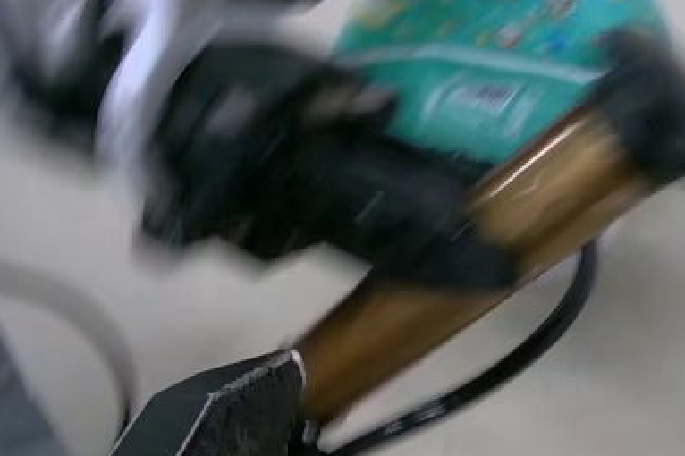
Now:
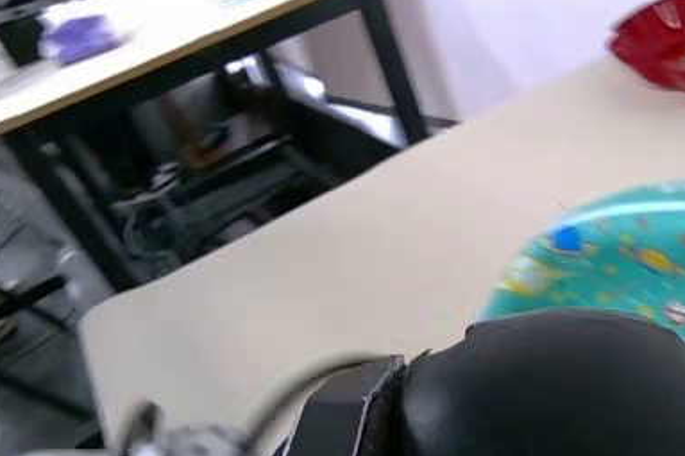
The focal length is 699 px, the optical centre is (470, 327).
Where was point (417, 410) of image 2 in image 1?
moved
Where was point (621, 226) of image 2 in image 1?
out of view
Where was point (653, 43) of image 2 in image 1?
out of view
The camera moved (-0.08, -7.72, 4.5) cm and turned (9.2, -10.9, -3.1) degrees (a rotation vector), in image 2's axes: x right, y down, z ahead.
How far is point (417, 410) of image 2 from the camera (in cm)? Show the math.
Same point in image 1: it moved, so can't triangulate
Depth by eye ≈ 7.7 cm
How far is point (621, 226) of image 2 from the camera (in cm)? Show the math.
Same point in image 1: out of view, so can't triangulate
Depth by eye ≈ 29.5 cm
